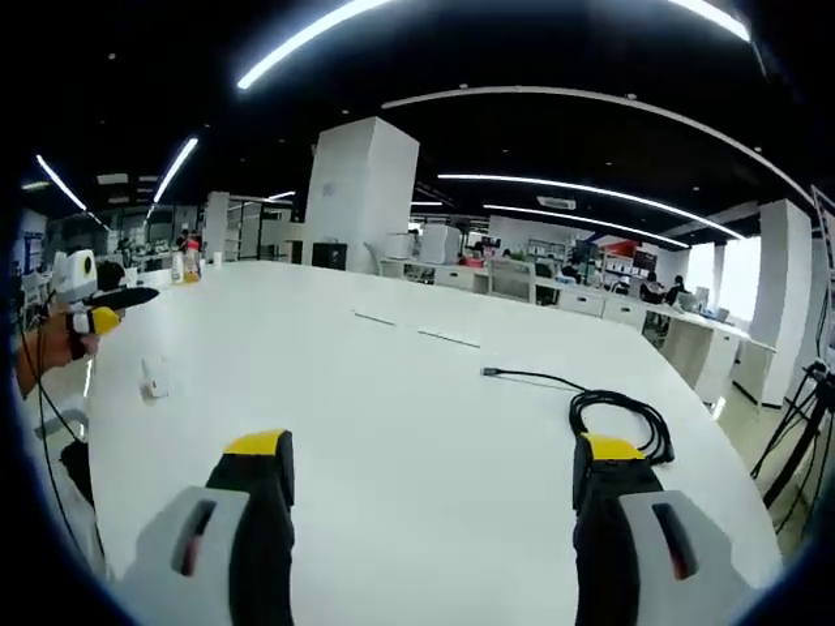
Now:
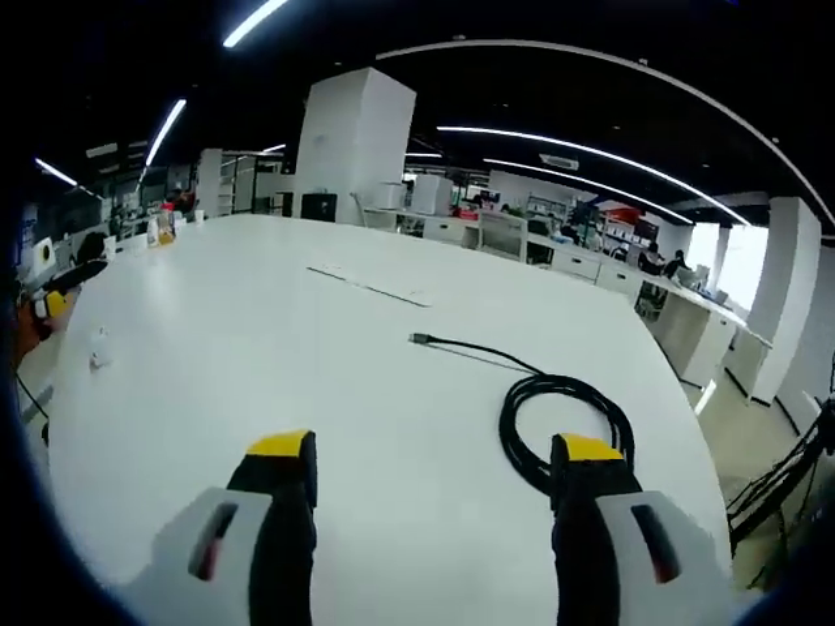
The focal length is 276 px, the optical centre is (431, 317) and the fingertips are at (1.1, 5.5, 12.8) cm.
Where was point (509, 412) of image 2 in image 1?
[577, 426]
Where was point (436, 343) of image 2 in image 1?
[503, 374]
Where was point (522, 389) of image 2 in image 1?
[577, 403]
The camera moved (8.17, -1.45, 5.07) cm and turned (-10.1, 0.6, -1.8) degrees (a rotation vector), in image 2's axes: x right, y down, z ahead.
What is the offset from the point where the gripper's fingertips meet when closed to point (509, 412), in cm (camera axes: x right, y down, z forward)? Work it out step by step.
Match in image 1: (577, 426)
Lens distortion: too large to triangulate
Depth ≈ 22.4 cm
Right of the camera ≈ 6.8 cm
Down from the camera ≈ 8.3 cm
From the fingertips = (right, down, depth) − fingertips = (6.8, 8.3, 22.4) − (1.1, 5.5, 12.8) = (5.7, 2.8, 9.6) cm
Between the fingers? no
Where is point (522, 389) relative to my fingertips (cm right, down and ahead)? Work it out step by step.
Match in image 1: (577, 403)
Lens distortion: too large to triangulate
Depth ≈ 25.5 cm
Right of the camera ≈ 8.9 cm
Down from the camera ≈ 7.0 cm
From the fingertips = (right, down, depth) − fingertips = (8.9, 7.0, 25.5) − (1.1, 5.5, 12.8) = (7.8, 1.5, 12.7) cm
Between the fingers? no
